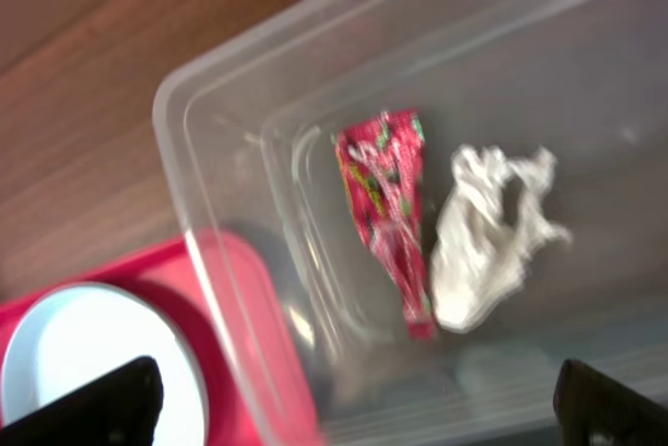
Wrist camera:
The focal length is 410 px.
end-effector offset to the tub at pixel (x=642, y=151) ... right: 157 mm, then up: 15 mm, then forward: 153 mm
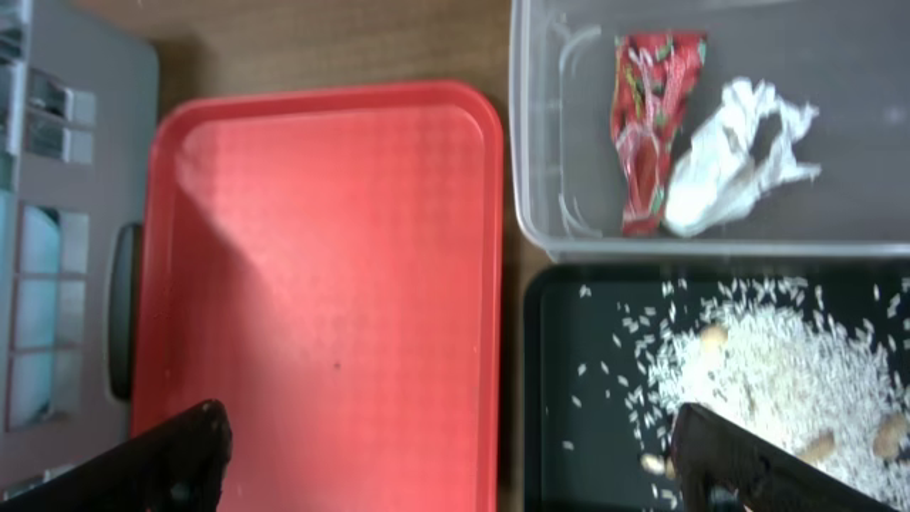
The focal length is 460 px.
end-effector offset to the red wrapper at pixel (x=654, y=114) ... right: 130 mm, then up: 31 mm, then forward: 235 mm
